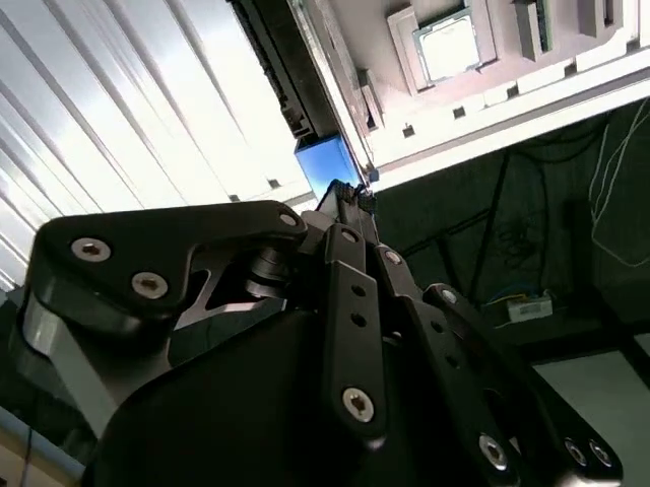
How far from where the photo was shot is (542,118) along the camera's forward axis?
0.301 m

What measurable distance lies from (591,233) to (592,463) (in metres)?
1.452

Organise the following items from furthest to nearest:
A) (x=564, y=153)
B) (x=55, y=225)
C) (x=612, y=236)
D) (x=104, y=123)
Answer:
(x=612, y=236), (x=564, y=153), (x=104, y=123), (x=55, y=225)

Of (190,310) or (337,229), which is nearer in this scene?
(190,310)

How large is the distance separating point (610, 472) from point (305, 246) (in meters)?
0.085

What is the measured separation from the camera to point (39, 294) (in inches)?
2.76

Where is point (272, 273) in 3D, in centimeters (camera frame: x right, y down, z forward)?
(-1.4, 0.9, 11.0)

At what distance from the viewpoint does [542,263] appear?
1349mm

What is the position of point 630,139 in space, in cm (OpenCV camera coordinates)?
(86.4, -28.8, 112.0)

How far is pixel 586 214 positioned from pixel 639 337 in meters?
0.618

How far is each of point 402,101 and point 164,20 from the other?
0.177 meters

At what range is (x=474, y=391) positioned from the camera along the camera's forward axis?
79 millimetres

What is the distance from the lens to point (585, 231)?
1.278 m

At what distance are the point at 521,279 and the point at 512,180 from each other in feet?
1.296

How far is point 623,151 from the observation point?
113.7 centimetres

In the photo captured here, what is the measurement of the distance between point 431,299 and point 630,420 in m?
1.637

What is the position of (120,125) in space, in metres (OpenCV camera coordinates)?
(-0.164, -0.094, 0.322)

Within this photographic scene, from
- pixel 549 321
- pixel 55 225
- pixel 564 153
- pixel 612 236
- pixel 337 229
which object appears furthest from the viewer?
pixel 549 321

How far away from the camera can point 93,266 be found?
0.069 m

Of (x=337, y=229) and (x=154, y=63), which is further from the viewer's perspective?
(x=154, y=63)

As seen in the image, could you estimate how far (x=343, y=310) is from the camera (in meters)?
0.084

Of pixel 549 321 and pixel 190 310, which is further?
pixel 549 321

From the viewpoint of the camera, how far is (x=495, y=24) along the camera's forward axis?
0.253 meters
